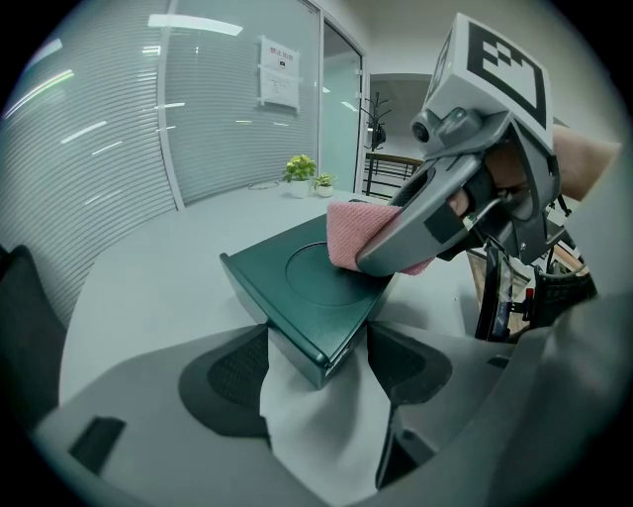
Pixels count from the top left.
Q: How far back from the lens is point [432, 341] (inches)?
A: Estimated at 2.0 in.
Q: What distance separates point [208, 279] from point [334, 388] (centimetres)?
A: The distance is about 22.4 cm.
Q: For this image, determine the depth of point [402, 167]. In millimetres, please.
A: It's roughly 2387 mm from the lens.
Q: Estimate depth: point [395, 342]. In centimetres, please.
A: Around 5.9 cm.
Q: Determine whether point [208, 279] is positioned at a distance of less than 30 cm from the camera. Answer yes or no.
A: yes
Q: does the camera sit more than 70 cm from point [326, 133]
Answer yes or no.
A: yes
